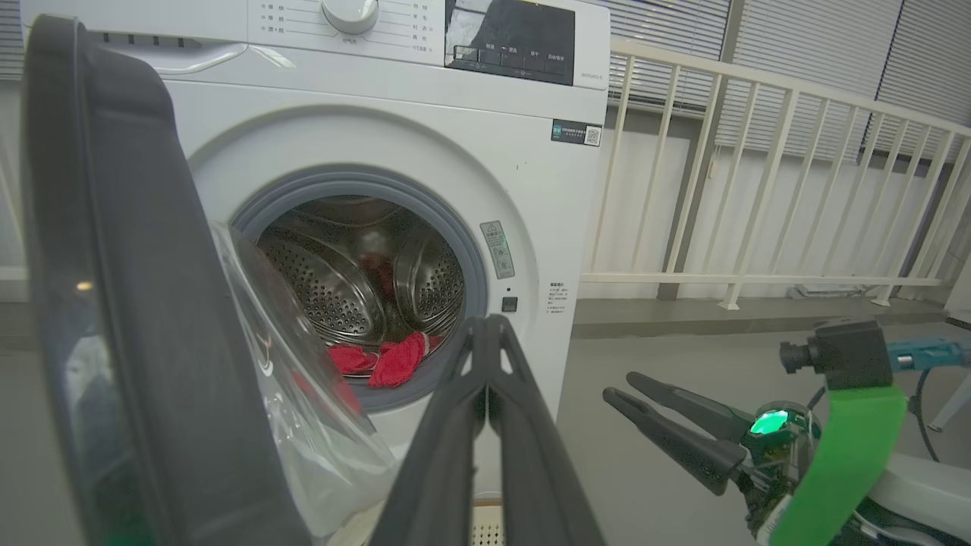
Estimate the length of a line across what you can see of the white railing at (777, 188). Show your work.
Real span ≈ 85.5 cm
Edges: (760, 283), (798, 80)
Span in the image = √((798 - 760)² + (283 - 80)²) = 207 px
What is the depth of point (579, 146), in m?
0.443
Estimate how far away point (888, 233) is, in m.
1.835
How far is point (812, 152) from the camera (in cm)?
152.1
